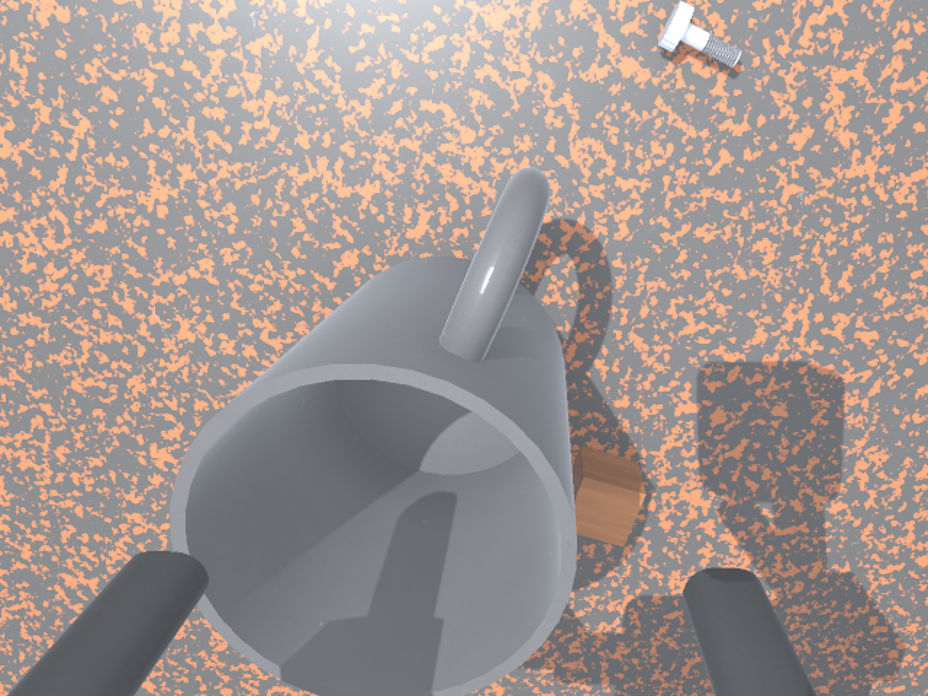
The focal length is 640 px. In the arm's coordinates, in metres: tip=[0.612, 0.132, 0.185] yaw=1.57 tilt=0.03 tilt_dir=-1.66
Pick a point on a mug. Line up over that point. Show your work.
Mug: at (396, 482)
Spot straight below the gripper: (497, 354)
Offset right in the image ≈ -0.032 m
Offset up in the image ≈ -0.042 m
Image right, in the arm's axes = (cos(yaw), sin(yaw)) = (cos(1.57), sin(1.57)) = (0.001, 1.000)
Image up, in the arm's axes = (-sin(yaw), cos(yaw)) = (-1.000, 0.001)
Move = offset right · image right + offset up · image up = -0.032 · (0.001, 1.000) + (-0.042) · (-1.000, 0.001) = (0.042, -0.032) m
Goal = tip + move = (0.612, 0.132) + (0.042, -0.032) = (0.654, 0.100) m
Length of the move = √(0.042² + (-0.032)²) = 0.053 m
Lined up before the move (within 0.02 m)? 0.053 ≥ 0.02, so no
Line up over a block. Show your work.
Block: at (606, 495)
Spot straight below the gripper: (497, 354)
Offset right in the image ≈ 0.037 m
Offset up in the image ≈ -0.040 m
Image right, in the arm's axes = (cos(yaw), sin(yaw)) = (cos(1.57), sin(1.57)) = (0.001, 1.000)
Image up, in the arm's axes = (-sin(yaw), cos(yaw)) = (-1.000, 0.001)
Move = offset right · image right + offset up · image up = 0.037 · (0.001, 1.000) + (-0.040) · (-1.000, 0.001) = (0.040, 0.037) m
Goal = tip + move = (0.612, 0.132) + (0.040, 0.037) = (0.652, 0.169) m
Length of the move = √(0.040² + 0.037²) = 0.054 m
Lined up before the move (within 0.02 m)? 0.054 ≥ 0.02, so no
